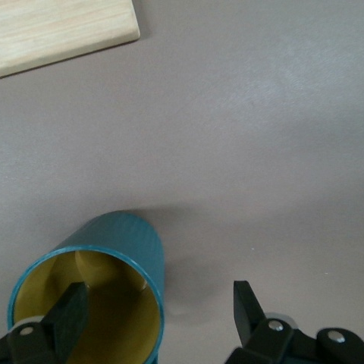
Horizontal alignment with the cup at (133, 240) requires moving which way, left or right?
The lateral correction needed for the cup at (133, 240) is to the left.

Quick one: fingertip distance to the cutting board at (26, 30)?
Distance from the claw tips to the cutting board at (26, 30) is estimated at 7.9 inches.

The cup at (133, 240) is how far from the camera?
The depth of the cup at (133, 240) is 6.8 inches.

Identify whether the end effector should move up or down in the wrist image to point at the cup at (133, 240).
Seen from the hand camera, aiming at the cup at (133, 240) calls for a shift up.

